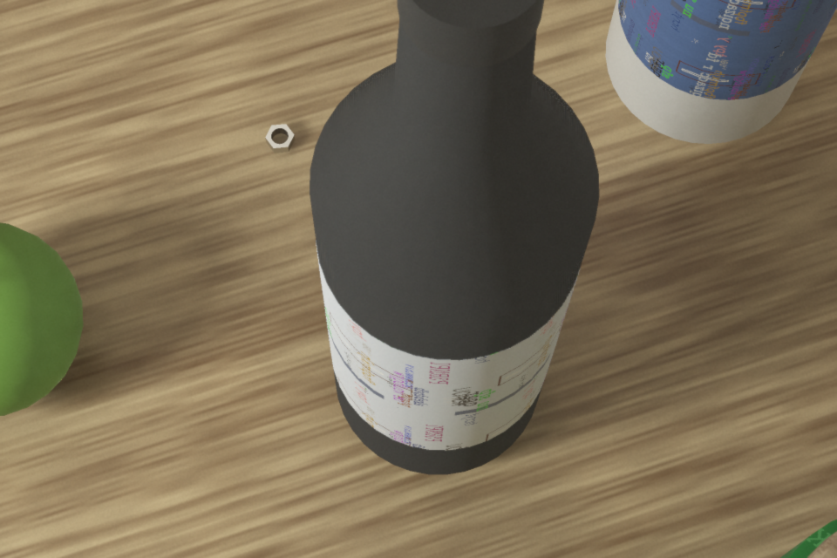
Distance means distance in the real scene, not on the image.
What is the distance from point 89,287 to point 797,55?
27.2cm

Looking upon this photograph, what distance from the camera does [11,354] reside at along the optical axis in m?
0.549

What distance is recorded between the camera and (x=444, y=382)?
0.473m

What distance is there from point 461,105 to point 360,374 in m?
0.170

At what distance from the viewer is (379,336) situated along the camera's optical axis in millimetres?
450

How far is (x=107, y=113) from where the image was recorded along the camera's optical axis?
2.092 ft

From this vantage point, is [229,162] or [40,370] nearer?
[40,370]

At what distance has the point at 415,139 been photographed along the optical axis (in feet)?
1.227

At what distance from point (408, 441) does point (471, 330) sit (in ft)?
0.433

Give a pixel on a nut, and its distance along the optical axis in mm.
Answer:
(276, 131), 633 mm

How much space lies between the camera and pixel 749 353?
609 mm

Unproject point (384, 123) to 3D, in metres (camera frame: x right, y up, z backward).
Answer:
(-0.008, 0.037, -0.385)

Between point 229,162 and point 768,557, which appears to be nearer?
point 768,557

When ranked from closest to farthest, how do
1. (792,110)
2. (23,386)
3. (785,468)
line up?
(23,386) → (785,468) → (792,110)

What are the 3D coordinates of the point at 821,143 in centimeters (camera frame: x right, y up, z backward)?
(15.7, 5.3, -63.7)

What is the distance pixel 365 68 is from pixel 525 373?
0.637 feet

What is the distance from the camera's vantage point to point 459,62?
13.00 inches

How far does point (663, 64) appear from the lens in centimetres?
59.1
